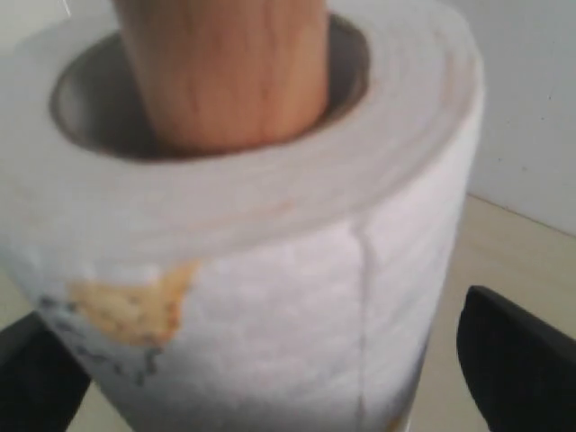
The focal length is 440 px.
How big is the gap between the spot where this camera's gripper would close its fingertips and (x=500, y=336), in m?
0.053

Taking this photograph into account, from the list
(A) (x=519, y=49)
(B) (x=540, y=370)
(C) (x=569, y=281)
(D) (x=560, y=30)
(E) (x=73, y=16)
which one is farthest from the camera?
(E) (x=73, y=16)

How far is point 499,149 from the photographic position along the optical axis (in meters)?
0.382

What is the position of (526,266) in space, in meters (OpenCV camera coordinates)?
(0.196, 0.057, 0.365)

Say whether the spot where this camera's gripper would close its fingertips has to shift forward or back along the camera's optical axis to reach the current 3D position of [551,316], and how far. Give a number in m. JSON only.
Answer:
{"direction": "forward", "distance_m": 0.212}

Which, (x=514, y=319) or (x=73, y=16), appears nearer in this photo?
(x=514, y=319)

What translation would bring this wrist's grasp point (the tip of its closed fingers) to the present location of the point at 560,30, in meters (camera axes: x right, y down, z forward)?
(0.184, -0.144, 0.179)

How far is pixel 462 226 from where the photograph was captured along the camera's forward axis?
0.400 metres

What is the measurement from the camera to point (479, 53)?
13.50 inches

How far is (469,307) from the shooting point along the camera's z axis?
0.381ft

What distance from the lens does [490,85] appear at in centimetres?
35.3

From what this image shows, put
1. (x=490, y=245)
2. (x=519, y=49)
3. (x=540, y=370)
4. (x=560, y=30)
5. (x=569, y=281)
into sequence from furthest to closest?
(x=490, y=245)
(x=569, y=281)
(x=519, y=49)
(x=560, y=30)
(x=540, y=370)

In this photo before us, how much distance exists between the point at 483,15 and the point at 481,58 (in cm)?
3.2

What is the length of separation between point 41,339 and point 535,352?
100 mm

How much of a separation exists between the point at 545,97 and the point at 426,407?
237mm

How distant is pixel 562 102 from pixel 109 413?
0.387 metres

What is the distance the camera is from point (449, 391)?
298mm

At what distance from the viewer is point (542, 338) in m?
0.090

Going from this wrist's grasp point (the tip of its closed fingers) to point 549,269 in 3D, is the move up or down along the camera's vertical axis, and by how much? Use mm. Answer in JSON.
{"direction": "down", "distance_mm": 26}

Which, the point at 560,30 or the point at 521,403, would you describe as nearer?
the point at 521,403

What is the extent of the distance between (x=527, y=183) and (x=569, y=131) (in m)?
0.061

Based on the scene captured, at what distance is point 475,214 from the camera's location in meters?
0.410

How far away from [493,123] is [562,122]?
0.051 meters

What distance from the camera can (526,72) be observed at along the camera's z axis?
1.081ft

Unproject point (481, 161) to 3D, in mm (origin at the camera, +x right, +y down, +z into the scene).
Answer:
(175, -32, 400)

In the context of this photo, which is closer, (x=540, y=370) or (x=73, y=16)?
(x=540, y=370)

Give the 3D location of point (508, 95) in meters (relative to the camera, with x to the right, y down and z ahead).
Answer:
(0.173, -0.079, 0.349)
